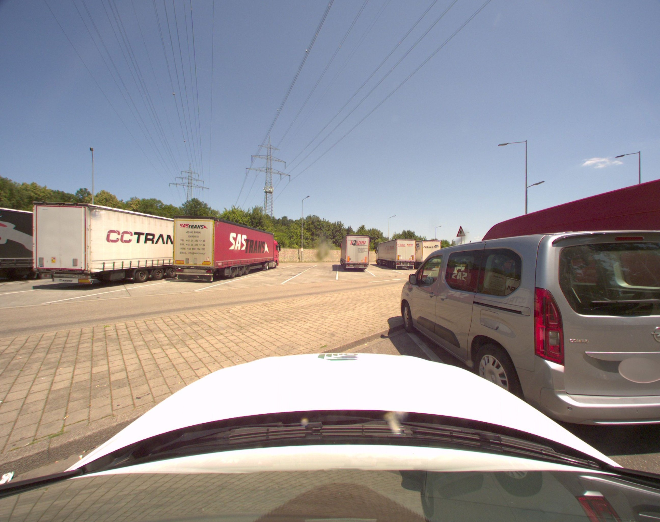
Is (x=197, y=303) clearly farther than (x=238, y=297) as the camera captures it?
No

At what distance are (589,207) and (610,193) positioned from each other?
328mm

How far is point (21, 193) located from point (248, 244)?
101m

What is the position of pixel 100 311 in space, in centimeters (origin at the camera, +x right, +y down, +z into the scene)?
(-699, 152, 739)

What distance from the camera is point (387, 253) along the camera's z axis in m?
37.7

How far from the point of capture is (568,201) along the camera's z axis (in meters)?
4.43

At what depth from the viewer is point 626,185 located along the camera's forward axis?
11.6 ft

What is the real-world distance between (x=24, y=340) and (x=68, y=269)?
10.2 meters

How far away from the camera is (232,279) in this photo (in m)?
17.5

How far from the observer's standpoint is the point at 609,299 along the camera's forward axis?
1.96 meters

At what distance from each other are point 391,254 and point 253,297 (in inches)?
1075

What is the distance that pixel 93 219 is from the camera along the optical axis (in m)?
11.6

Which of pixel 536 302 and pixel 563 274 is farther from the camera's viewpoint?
pixel 563 274

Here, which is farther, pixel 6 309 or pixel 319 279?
pixel 319 279

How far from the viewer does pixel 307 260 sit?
49.9 meters

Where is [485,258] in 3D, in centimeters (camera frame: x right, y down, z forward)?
(170, -1, 279)

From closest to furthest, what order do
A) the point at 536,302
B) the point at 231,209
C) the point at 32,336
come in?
the point at 536,302
the point at 32,336
the point at 231,209

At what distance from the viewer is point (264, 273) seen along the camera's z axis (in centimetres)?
2332

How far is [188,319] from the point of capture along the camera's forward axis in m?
5.73

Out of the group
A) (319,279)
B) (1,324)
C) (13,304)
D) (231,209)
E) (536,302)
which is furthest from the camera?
(231,209)

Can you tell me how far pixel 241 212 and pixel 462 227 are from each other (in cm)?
3872

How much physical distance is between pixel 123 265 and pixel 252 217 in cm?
3278

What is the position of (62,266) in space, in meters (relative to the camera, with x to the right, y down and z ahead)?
(-12.67, 0.34, 11.48)
